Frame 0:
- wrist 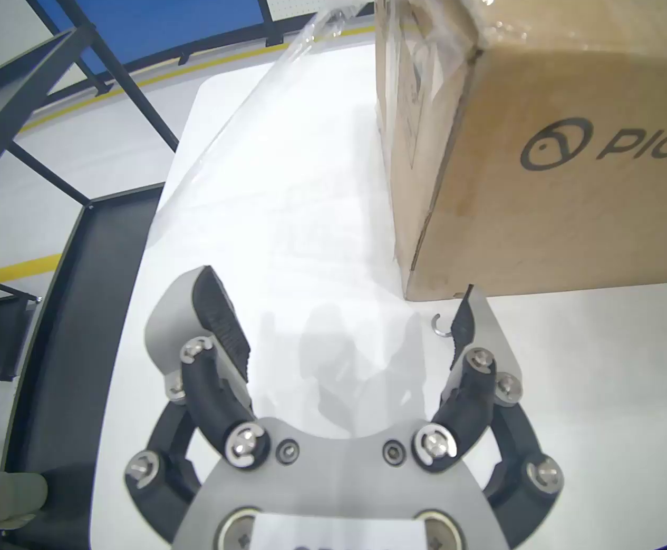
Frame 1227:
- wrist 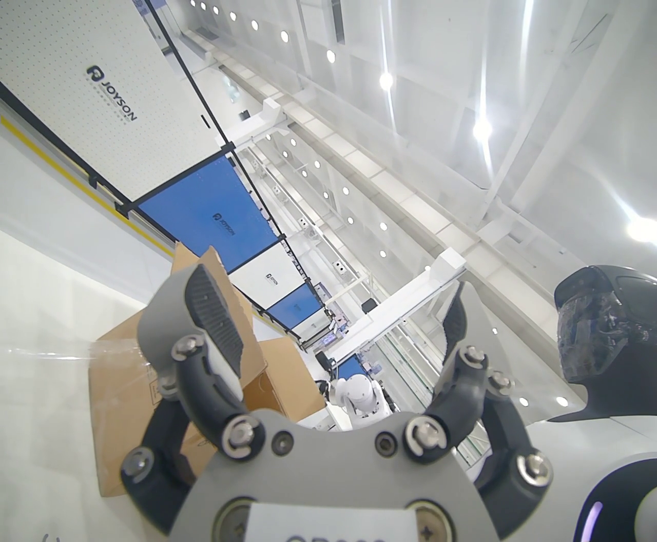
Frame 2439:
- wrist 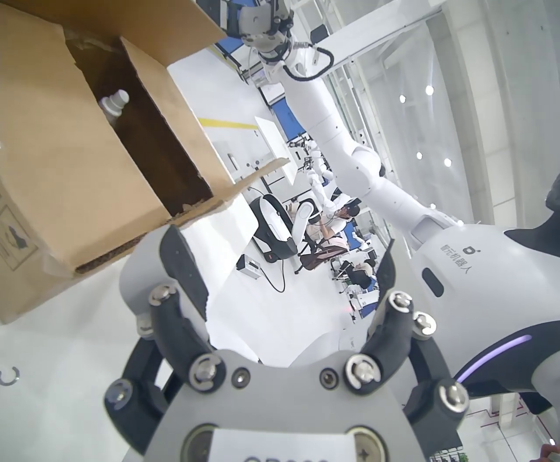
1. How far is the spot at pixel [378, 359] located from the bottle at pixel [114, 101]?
approximately 36.2 centimetres
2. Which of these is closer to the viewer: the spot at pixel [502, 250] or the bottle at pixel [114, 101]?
the bottle at pixel [114, 101]
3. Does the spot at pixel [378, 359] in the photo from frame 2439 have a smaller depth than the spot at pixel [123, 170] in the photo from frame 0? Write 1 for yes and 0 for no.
1
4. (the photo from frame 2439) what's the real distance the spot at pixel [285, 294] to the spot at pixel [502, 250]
approximately 223.2 centimetres
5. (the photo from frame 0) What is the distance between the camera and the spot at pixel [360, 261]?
approximately 21.9 centimetres
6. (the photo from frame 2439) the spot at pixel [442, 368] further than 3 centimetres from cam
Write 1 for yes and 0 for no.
1
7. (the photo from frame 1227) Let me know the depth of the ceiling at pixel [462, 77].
approximately 413.4 centimetres
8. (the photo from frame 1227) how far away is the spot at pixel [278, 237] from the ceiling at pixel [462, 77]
approximately 429.0 centimetres
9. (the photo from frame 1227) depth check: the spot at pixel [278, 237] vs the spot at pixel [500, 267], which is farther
the spot at pixel [500, 267]
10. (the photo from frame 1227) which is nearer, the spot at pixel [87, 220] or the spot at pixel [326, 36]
the spot at pixel [87, 220]
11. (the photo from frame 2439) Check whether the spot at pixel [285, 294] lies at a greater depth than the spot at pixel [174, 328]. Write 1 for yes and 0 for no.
1
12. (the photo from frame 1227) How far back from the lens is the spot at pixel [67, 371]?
approximately 33.2 centimetres
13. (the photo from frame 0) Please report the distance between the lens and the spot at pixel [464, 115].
approximately 6.1 centimetres
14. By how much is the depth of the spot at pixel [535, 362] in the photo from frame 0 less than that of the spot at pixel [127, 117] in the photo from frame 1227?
153.6 centimetres
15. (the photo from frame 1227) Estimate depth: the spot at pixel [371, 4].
approximately 433.2 centimetres
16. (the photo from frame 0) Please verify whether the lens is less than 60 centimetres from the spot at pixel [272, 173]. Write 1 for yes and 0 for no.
1
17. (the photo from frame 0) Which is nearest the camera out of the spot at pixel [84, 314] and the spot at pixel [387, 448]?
the spot at pixel [387, 448]
